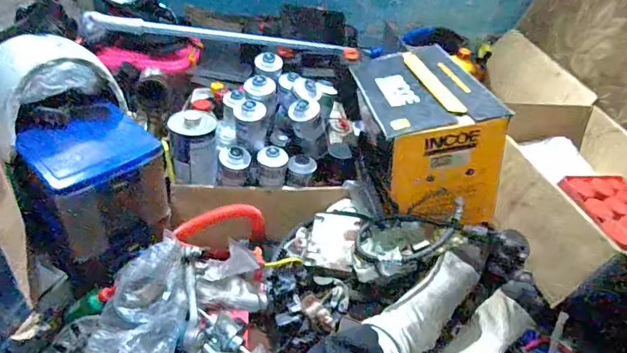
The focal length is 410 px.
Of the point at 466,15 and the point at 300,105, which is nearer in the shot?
the point at 300,105

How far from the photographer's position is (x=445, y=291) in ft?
2.210

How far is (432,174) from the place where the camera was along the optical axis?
2.359 feet

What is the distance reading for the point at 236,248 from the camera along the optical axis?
2.556 feet

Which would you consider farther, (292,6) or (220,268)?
(292,6)

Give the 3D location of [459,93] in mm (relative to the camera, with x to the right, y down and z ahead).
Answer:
(248, -143, 737)

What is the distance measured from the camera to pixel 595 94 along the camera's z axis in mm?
1084

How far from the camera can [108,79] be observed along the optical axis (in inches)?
27.36

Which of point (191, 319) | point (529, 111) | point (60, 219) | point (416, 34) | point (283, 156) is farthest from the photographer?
point (416, 34)

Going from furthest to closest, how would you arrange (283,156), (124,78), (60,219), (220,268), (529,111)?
1. (529,111)
2. (124,78)
3. (283,156)
4. (220,268)
5. (60,219)

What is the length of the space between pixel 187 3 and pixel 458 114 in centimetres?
83.3

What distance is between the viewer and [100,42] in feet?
3.253

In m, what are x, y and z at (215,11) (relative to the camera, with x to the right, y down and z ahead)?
(-0.280, -0.467, 1.135)

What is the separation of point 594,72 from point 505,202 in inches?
20.56

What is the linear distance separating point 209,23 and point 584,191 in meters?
0.989

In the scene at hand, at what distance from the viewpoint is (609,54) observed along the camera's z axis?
106.0 centimetres

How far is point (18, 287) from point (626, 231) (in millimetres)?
1047

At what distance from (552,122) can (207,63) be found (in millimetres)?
904

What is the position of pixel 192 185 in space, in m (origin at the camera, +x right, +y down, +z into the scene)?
(-0.251, 0.019, 0.837)

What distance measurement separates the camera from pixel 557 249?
2.463ft

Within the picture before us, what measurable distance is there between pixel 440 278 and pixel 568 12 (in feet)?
3.021

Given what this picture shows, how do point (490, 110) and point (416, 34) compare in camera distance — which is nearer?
point (490, 110)

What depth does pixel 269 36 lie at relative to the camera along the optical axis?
46.06 inches
